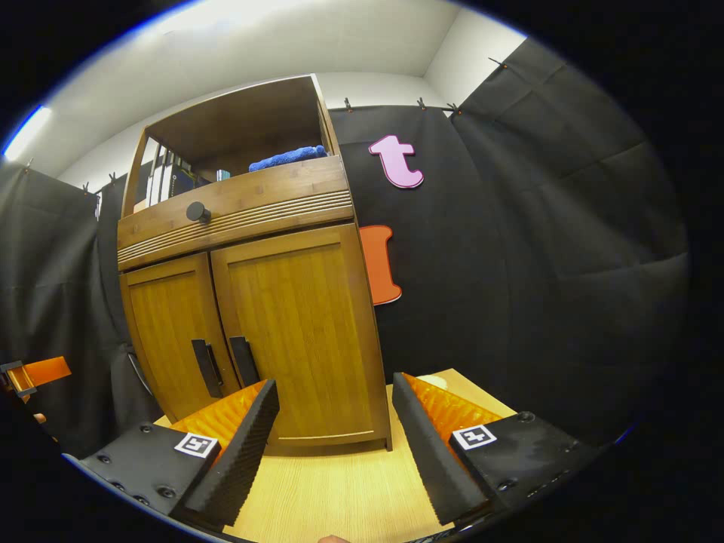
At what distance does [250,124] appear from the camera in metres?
0.616

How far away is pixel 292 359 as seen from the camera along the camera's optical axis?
41.6cm

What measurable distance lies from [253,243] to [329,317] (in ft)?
0.691

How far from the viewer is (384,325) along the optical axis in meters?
0.914

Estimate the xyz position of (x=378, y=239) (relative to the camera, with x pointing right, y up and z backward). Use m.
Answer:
(0.066, 0.137, -0.907)

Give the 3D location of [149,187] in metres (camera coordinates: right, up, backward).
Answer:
(-0.589, 0.285, -0.446)

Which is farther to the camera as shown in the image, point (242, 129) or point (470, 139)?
point (470, 139)

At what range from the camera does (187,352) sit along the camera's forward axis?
381 millimetres

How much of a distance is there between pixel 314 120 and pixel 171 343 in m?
0.878

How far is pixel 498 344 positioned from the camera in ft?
3.002

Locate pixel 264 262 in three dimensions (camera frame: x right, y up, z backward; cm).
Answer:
(-17.7, 1.9, -41.3)

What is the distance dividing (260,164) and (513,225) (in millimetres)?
976

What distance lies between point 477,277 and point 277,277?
823 millimetres

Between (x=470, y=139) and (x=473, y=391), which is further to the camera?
(x=470, y=139)

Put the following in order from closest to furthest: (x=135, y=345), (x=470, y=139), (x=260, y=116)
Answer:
(x=135, y=345)
(x=260, y=116)
(x=470, y=139)

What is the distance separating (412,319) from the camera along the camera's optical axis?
0.921m

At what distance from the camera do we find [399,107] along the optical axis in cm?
97.6

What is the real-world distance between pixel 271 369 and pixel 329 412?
0.164 m

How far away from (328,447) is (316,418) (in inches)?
8.03

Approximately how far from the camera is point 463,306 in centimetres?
93.2

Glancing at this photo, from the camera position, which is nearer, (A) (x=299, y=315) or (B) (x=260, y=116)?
(A) (x=299, y=315)

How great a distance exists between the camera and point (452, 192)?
37.49 inches

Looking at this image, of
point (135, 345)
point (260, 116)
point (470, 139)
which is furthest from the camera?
point (470, 139)
